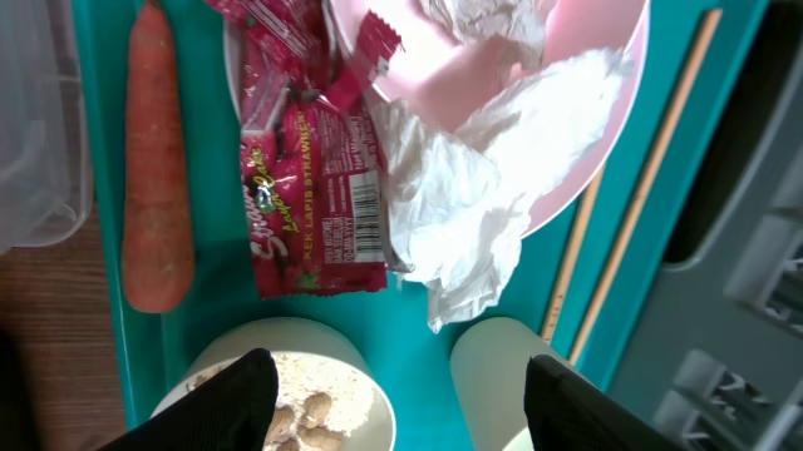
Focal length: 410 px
<question>The gripper needs to line up with the pink plate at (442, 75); what side-to-side move does that take?</question>
<answer>Just about 1.9 centimetres to the right.</answer>
<question>tool tip to the carrot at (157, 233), distance please</question>
<answer>My estimate: 12.9 centimetres.</answer>
<question>How much does the wrist need to advance for the fingertips to be even with the pink plate?</question>
<answer>Around 13.0 centimetres forward.</answer>
